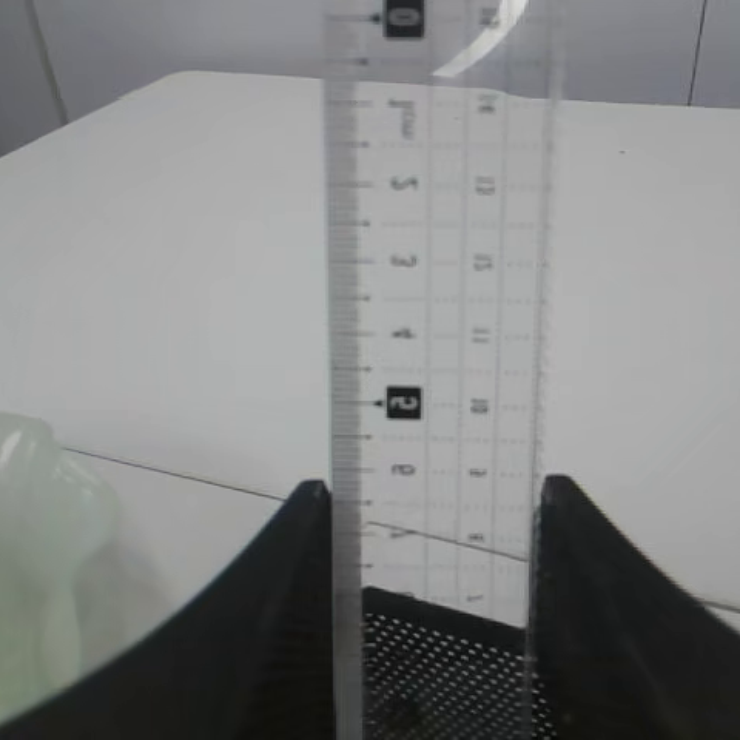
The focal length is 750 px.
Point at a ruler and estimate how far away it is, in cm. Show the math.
Pixel: (441, 88)
Edges: (332, 370), (541, 370)
Size in pixels = 541 − 332 = 209 px
Real size ≈ 3.0 cm
Depth = focal length × real size / size in pixels = 750 × 3.0 / 209 = 10.8 cm
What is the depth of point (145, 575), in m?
0.315
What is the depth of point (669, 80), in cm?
81.6
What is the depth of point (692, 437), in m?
0.366
